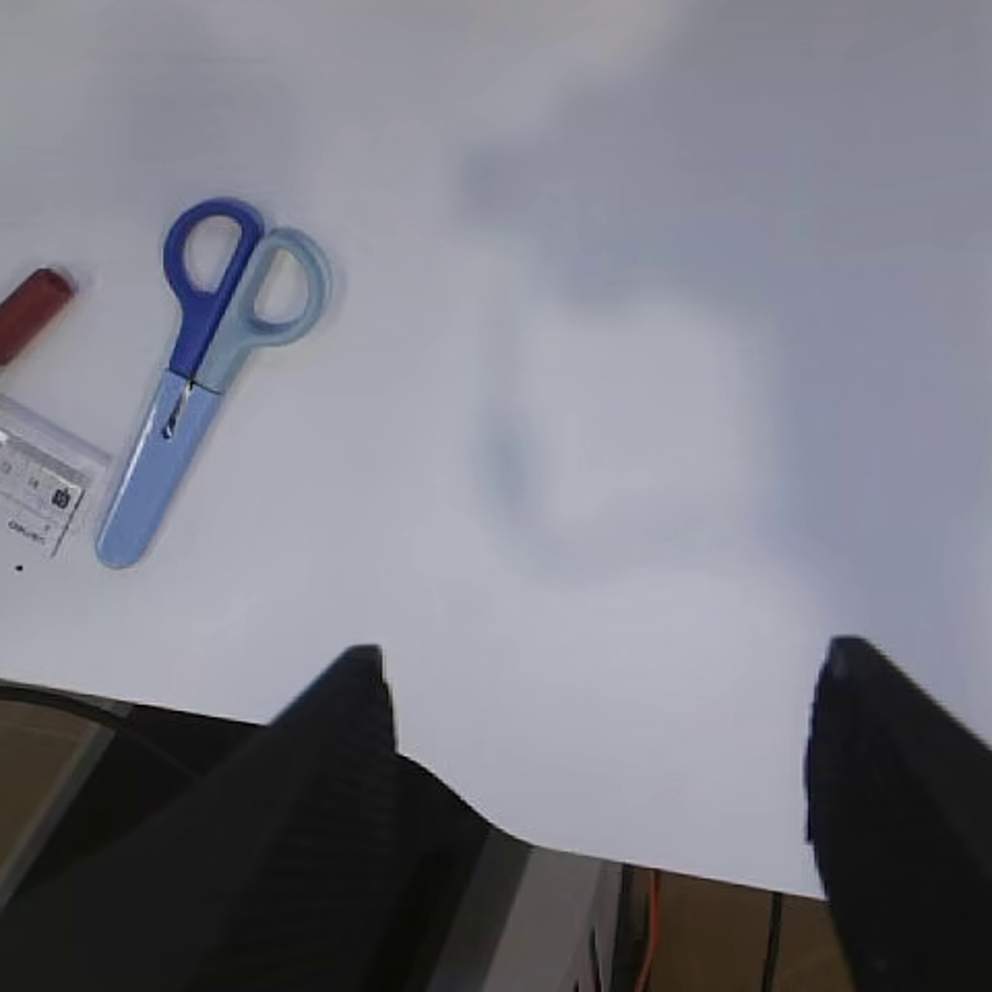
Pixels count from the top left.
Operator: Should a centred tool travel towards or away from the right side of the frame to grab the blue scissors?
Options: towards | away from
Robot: away from
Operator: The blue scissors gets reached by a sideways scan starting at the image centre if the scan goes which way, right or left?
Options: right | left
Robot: left
